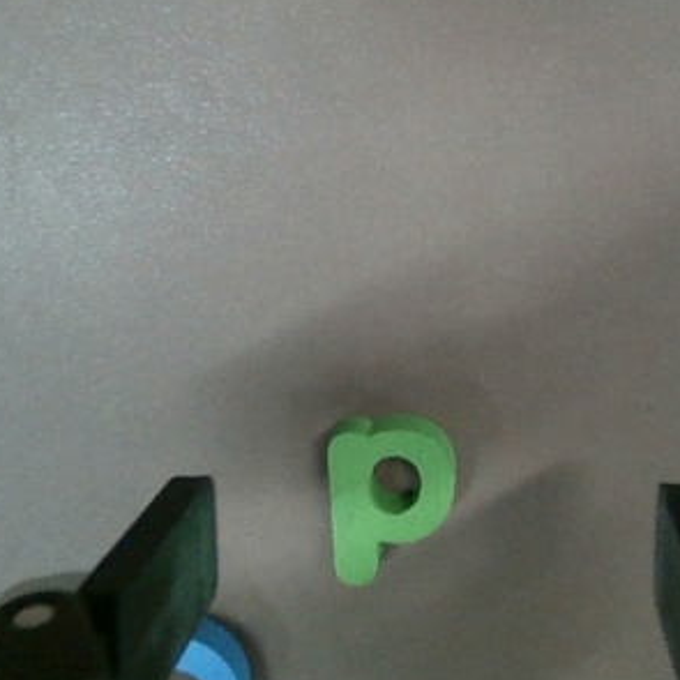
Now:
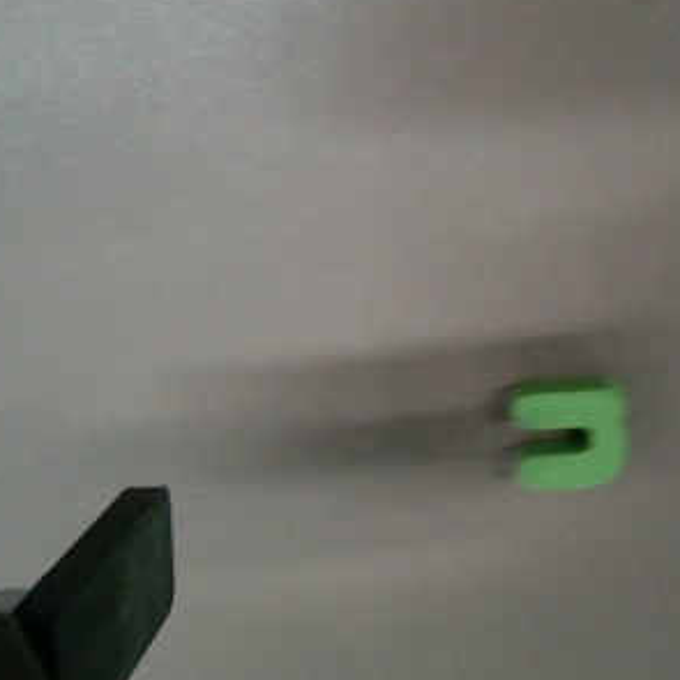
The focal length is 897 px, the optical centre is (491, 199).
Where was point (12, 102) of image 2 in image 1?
out of view
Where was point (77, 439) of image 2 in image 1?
out of view
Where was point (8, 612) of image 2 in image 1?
on the gripper
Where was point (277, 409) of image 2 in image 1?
out of view
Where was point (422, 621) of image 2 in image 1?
out of view
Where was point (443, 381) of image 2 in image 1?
out of view
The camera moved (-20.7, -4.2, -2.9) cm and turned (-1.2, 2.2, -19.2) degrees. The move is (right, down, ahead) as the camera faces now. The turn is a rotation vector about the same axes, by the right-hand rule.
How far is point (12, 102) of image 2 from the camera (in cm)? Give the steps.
Same point in image 1: out of view, so can't triangulate
Depth by eye: about 18.7 cm
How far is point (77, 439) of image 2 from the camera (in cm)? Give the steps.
Same point in image 1: out of view, so can't triangulate
Depth by eye: about 20.2 cm
